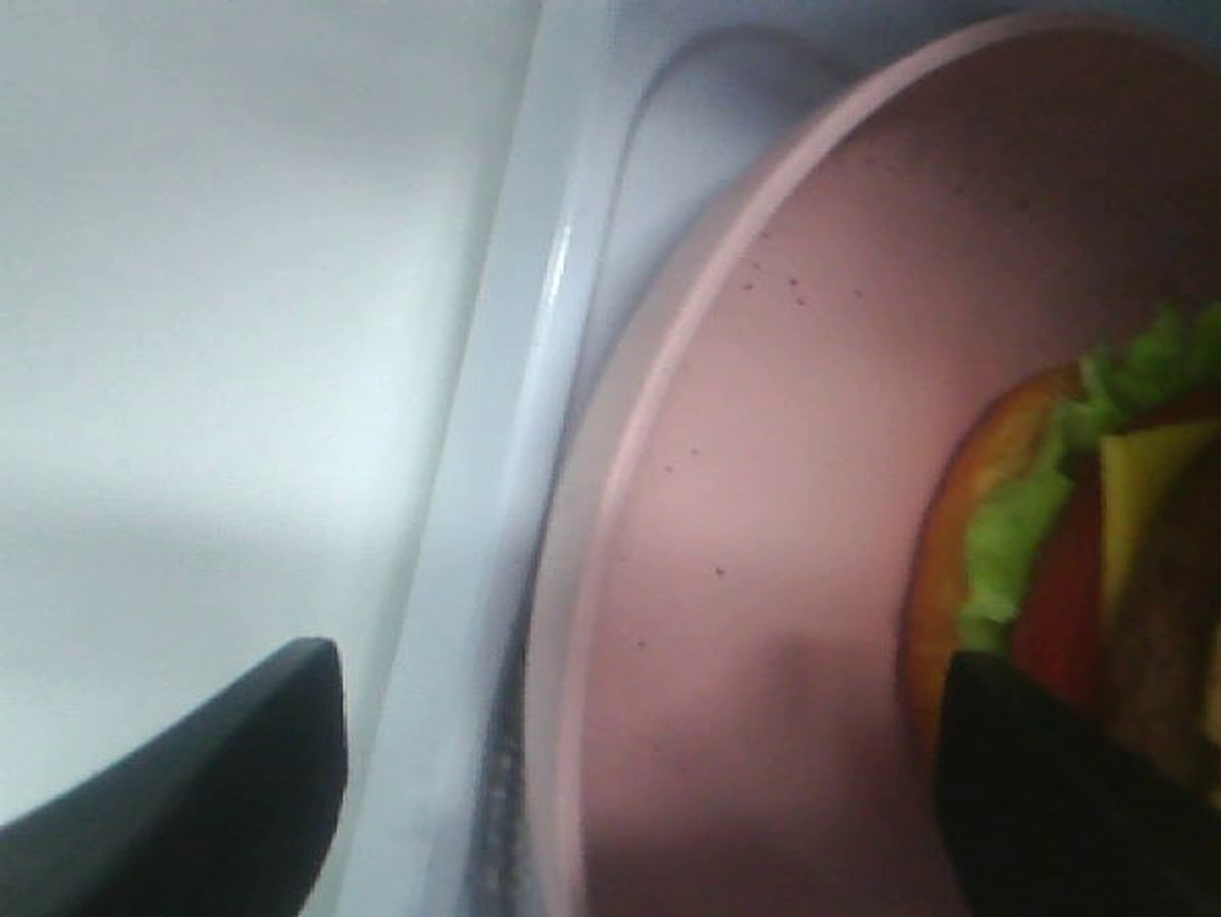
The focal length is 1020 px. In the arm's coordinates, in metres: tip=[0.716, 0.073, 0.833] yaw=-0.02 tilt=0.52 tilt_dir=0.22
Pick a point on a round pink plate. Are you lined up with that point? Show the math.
Round pink plate: at (756, 511)
Going straight down, the gripper lands at: (526, 609)
Offset right in the image ≈ 0.037 m
Offset up in the image ≈ 0.012 m
Image right, in the arm's axes = (cos(yaw), sin(yaw)) = (cos(-0.02), sin(-0.02)) = (1.000, -0.020)
Image up, in the arm's axes = (-sin(yaw), cos(yaw)) = (0.020, 1.000)
Move = offset right × image right + offset up × image up = 0.037 × (1.000, -0.020) + 0.012 × (0.020, 1.000) = (0.037, 0.011) m
Goal = tip + move = (0.716, 0.073) + (0.037, 0.011) = (0.753, 0.084) m
Length of the move = √(0.037² + 0.011²) = 0.039 m
Lined up (within 0.02 m)? 0.039 ≥ 0.02, so no
